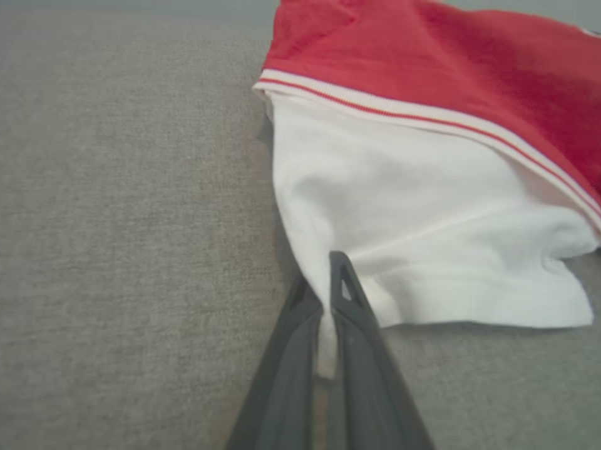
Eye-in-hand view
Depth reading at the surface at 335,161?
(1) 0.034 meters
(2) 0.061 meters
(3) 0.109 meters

3

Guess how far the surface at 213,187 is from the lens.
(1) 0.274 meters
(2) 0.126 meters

2

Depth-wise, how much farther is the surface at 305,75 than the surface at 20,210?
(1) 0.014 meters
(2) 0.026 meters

2

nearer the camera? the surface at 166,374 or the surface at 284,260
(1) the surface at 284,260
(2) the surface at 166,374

2

